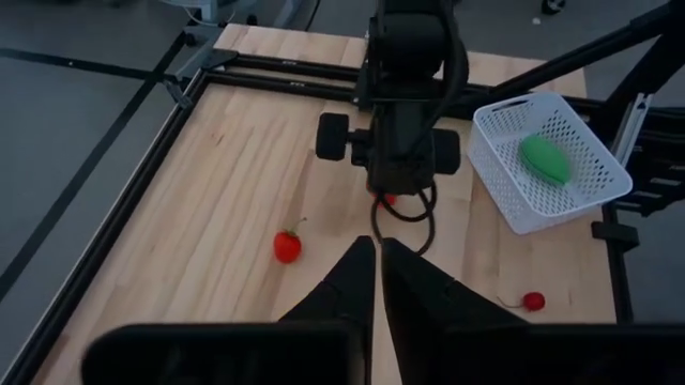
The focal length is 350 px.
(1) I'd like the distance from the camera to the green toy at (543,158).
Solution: 535 mm
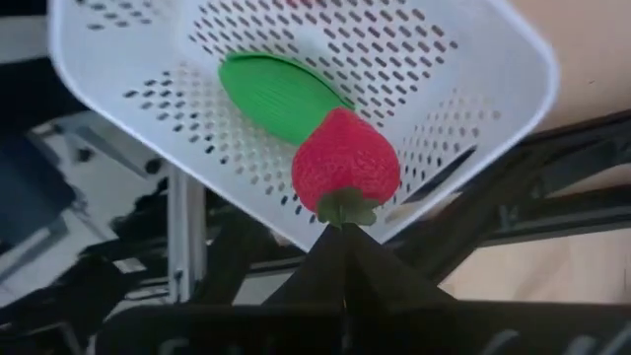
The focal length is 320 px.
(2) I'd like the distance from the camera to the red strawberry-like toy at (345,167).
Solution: 108 mm
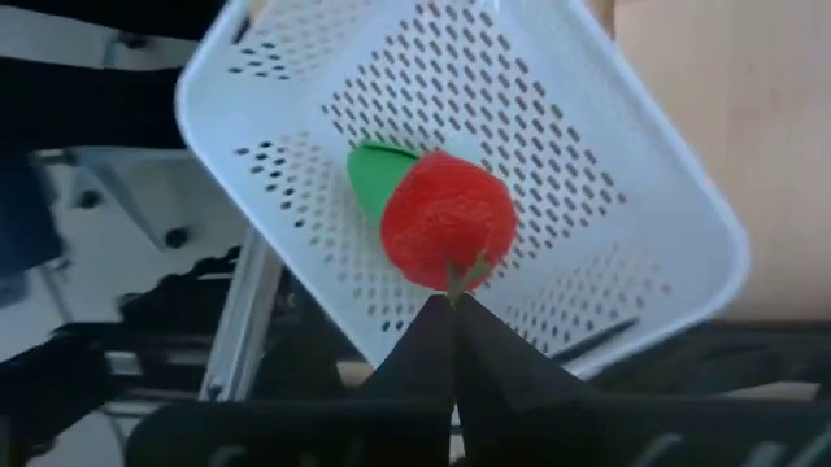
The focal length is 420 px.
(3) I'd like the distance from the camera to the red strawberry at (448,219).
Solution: 114 mm
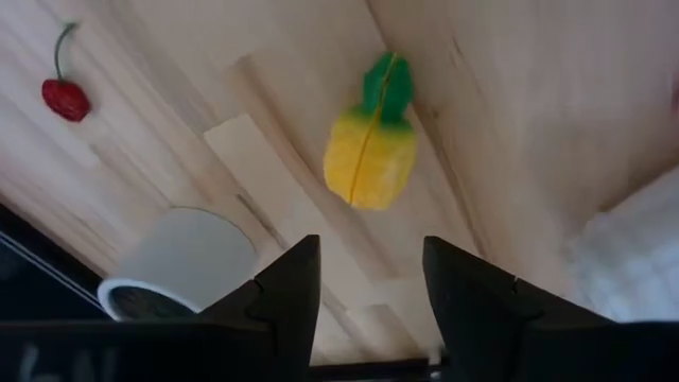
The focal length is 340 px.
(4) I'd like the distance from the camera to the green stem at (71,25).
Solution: 199 mm
